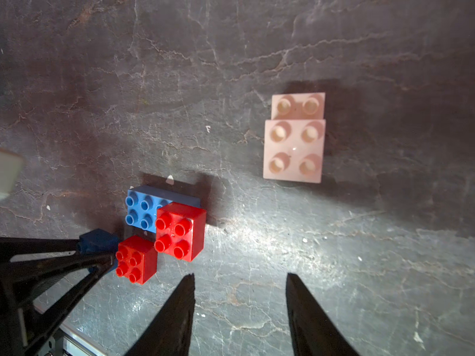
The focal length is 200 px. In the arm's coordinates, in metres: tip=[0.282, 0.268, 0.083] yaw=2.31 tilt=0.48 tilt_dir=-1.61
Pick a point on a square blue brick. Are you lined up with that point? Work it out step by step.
Square blue brick: pixel (147, 198)
Where the gripper would land: (270, 229)
Error right in the picture ≈ -0.102 m
Error up in the picture ≈ 0.020 m
Picture right, in the arm's axes = (cos(yaw), sin(yaw)) = (cos(2.31), sin(2.31)) = (-0.674, 0.739)
Picture up, in the arm's axes = (-sin(yaw), cos(yaw)) = (-0.739, -0.674)
Move = error right × picture right + error up × picture up = -0.102 × (-0.674, 0.739) + 0.020 × (-0.739, -0.674) = (0.054, -0.089) m
New position = tip + move = (0.282, 0.268) + (0.054, -0.089) = (0.336, 0.179) m
Distance to move = √(0.054² + (-0.089)²) = 0.104 m
Lined up (within 0.02 m)? 0.104 ≥ 0.02, so no
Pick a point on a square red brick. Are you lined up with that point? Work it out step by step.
Square red brick: pixel (180, 221)
Where the gripper would land: (270, 229)
Error right in the picture ≈ -0.055 m
Error up in the picture ≈ 0.012 m
Picture right, in the arm's axes = (cos(yaw), sin(yaw)) = (cos(2.31), sin(2.31)) = (-0.674, 0.739)
Picture up, in the arm's axes = (-sin(yaw), cos(yaw)) = (-0.739, -0.674)
Move = error right × picture right + error up × picture up = -0.055 × (-0.674, 0.739) + 0.012 × (-0.739, -0.674) = (0.028, -0.049) m
New position = tip + move = (0.282, 0.268) + (0.028, -0.049) = (0.310, 0.219) m
Distance to move = √(0.028² + (-0.049)²) = 0.056 m
Lined up (within 0.02 m)? 0.056 ≥ 0.02, so no
